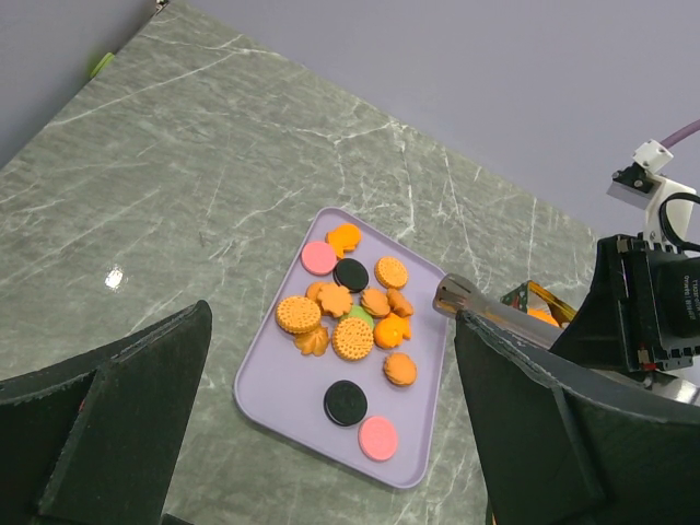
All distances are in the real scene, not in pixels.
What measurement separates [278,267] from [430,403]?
0.238 meters

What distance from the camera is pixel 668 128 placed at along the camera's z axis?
752 mm

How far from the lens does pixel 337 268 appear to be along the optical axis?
1.731 feet

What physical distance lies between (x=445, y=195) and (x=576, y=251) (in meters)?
0.336

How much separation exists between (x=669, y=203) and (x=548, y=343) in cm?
18.3

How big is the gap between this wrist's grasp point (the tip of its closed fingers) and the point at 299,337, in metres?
0.321

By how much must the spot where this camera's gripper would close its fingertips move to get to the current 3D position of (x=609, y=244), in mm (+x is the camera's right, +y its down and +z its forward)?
(199, -33, 164)

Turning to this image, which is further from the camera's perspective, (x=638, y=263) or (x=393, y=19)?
(x=393, y=19)

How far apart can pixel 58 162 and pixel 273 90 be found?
34.6 centimetres

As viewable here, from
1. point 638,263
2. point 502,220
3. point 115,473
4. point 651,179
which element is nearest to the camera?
point 115,473

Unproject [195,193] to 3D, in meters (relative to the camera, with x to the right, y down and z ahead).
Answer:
(-0.182, -0.086, 0.506)

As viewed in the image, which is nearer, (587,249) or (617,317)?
(617,317)

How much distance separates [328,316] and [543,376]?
41.3 centimetres

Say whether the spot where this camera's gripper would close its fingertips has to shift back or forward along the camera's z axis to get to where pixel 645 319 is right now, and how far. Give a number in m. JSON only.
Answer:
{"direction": "forward", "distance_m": 0.144}

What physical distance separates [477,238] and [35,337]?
61.8 centimetres

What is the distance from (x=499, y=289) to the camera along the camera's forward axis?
2.242 ft

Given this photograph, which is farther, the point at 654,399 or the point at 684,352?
the point at 684,352

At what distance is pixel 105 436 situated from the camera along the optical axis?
86 mm

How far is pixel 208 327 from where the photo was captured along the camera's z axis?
0.151 metres

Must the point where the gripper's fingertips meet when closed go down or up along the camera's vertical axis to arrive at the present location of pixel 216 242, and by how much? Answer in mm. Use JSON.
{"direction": "up", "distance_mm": 44}

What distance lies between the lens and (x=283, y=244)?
20.80 inches

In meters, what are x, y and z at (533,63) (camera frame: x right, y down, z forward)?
(0.305, -0.332, 0.700)

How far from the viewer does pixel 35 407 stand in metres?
0.067

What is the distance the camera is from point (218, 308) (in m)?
0.444

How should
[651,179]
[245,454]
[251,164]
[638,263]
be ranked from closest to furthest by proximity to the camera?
[638,263] < [651,179] < [245,454] < [251,164]

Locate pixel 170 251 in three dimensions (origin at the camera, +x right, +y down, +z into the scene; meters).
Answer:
(-0.189, -0.015, 0.452)

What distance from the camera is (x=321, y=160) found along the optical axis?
0.644 m
